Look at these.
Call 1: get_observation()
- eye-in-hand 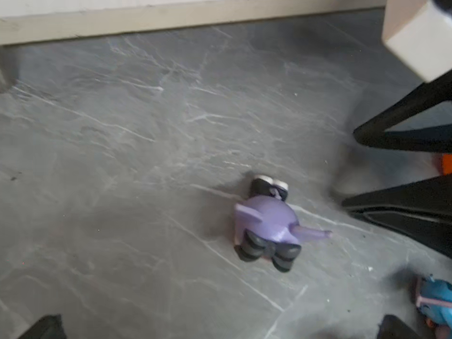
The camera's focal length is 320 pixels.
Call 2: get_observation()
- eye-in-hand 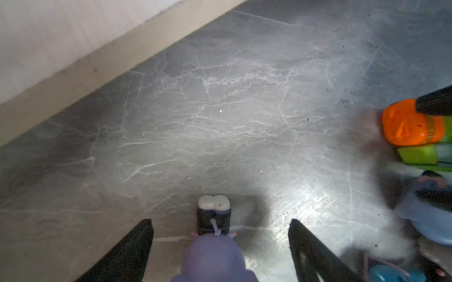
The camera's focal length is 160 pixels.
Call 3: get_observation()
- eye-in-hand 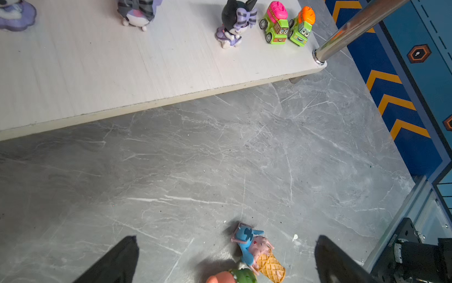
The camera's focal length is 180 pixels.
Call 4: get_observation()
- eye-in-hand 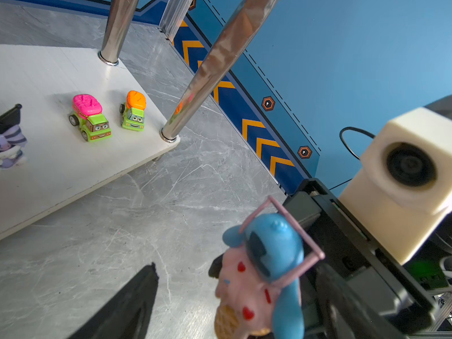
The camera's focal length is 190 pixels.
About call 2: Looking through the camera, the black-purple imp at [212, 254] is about 0.08 m away.
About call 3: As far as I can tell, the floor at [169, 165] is 0.24 m from the camera.
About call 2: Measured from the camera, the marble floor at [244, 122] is 0.12 m away.
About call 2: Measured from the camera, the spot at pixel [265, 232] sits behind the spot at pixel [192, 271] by 0.03 m.
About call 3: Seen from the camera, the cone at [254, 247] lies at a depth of 0.23 m.
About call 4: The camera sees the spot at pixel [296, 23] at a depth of 0.50 m.
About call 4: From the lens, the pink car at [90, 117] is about 0.24 m away.
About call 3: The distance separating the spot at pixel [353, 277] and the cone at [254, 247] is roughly 0.18 m.
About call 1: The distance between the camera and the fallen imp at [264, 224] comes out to 0.17 m.
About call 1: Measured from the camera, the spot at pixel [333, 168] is 0.23 m away.
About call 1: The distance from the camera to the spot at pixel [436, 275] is 0.22 m.
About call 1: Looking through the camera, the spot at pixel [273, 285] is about 0.20 m away.
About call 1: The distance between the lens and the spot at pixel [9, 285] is 0.17 m.
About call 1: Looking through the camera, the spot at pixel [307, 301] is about 0.20 m away.
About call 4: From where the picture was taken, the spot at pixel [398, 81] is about 0.45 m away.
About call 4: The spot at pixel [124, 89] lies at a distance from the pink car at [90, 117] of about 0.11 m.
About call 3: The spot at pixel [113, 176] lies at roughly 0.21 m from the camera.
